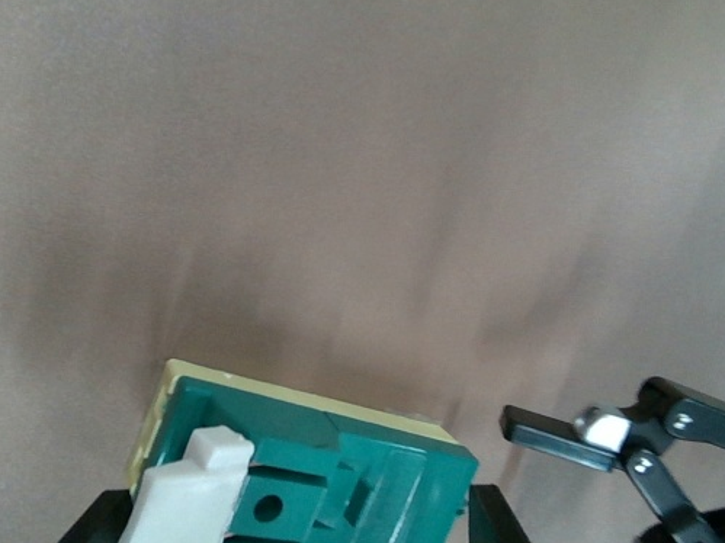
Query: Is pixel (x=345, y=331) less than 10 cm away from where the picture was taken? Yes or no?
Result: no
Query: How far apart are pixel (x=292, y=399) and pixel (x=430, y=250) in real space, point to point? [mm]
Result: 77 mm
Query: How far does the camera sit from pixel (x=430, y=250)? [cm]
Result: 21.8 cm
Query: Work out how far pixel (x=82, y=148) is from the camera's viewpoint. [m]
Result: 0.158 m
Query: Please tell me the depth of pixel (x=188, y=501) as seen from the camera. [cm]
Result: 13.6 cm
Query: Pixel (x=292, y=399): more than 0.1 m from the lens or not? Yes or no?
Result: yes
